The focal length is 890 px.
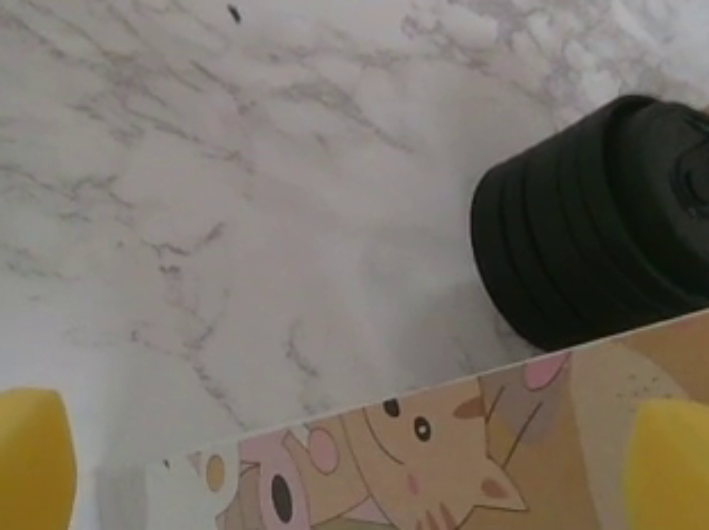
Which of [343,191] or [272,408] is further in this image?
[343,191]

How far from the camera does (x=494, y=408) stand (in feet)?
0.461

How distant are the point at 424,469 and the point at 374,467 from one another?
13mm

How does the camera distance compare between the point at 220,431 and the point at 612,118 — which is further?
the point at 612,118

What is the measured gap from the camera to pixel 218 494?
0.205 m

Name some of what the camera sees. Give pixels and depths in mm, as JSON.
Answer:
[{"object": "takeout coffee", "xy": [619, 218], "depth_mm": 315}]

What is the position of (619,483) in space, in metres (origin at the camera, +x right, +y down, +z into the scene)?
(0.035, 0.029, 0.122)

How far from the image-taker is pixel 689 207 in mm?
321

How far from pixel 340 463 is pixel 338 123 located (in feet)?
0.640

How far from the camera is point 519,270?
0.351m

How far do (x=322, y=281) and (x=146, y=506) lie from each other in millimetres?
108

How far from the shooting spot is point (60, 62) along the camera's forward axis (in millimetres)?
275

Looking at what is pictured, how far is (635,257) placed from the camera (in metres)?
0.314

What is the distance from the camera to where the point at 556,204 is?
0.334m

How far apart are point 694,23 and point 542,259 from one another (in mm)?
308

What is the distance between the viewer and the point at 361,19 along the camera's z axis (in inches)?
14.47

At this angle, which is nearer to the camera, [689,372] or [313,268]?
[689,372]

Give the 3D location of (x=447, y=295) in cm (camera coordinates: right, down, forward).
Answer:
(3.6, 1.1, 35.1)
